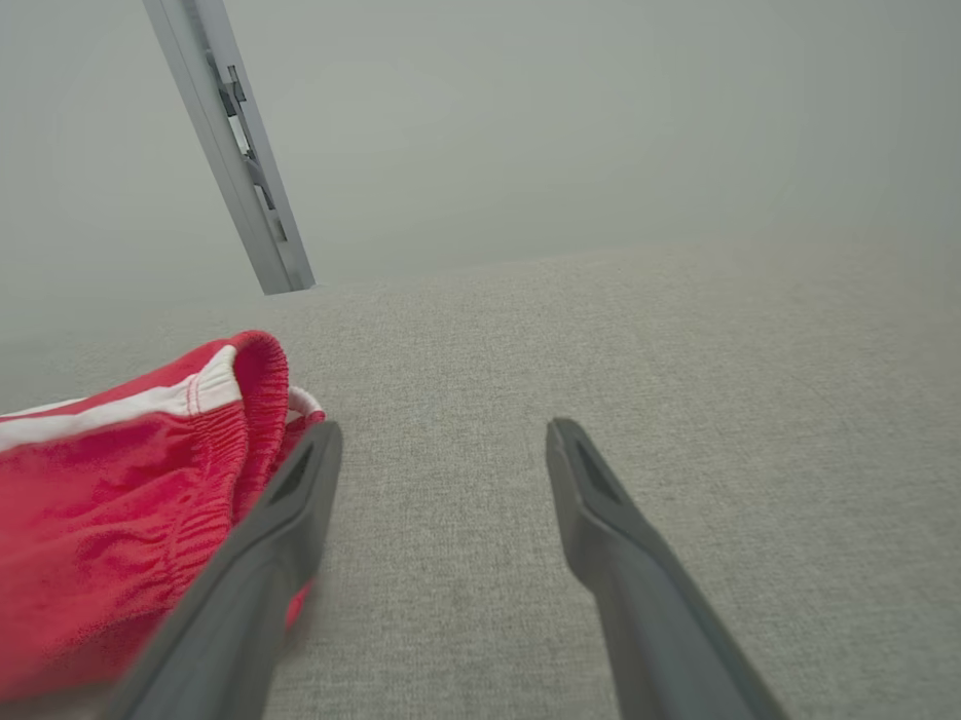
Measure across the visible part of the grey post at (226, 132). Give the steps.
Actual span ≈ 7.4 cm
Edges: (201, 142), (260, 119)
Span in the image = √((260 − 201)² + (142 − 119)²) = 63 px
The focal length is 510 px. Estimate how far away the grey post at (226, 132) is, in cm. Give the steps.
Depth = focal length × actual span / span in the image = 510 × 7.4 / 63 = 59.9 cm
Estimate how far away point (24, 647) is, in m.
0.14
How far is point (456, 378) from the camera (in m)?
0.24
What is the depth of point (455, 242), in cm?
64.2
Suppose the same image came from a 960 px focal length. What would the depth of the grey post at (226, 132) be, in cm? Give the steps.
Depth = focal length × actual span / span in the image = 960 × 7.4 / 63 = 112.8 cm
